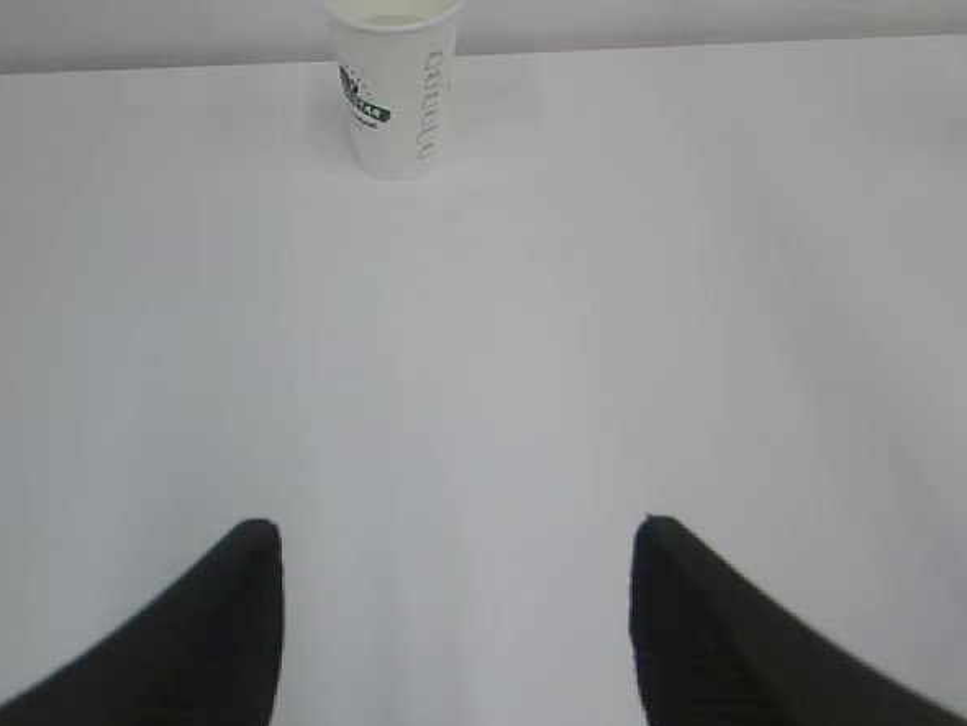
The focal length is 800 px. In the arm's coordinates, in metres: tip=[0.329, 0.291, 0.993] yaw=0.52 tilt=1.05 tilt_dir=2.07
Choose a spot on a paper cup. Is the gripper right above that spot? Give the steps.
Paper cup: at (395, 86)
Where the gripper would land: below the picture
Error right in the picture ≈ -0.027 m
Error up in the picture ≈ 0.377 m
Picture right, in the arm's axes = (cos(yaw), sin(yaw)) = (cos(0.52), sin(0.52)) = (0.868, 0.497)
Picture up, in the arm's axes = (-sin(yaw), cos(yaw)) = (-0.497, 0.868)
Move = error right * picture right + error up * picture up = -0.027 * (0.868, 0.497) + 0.377 * (-0.497, 0.868) = (-0.211, 0.314) m
Goal = tip + move = (0.329, 0.291) + (-0.211, 0.314) = (0.118, 0.605) m
Distance to move = sqrt((-0.211)^2 + 0.314^2) = 0.378 m
Lined up (within 0.02 m)? 0.378 >= 0.02, so no
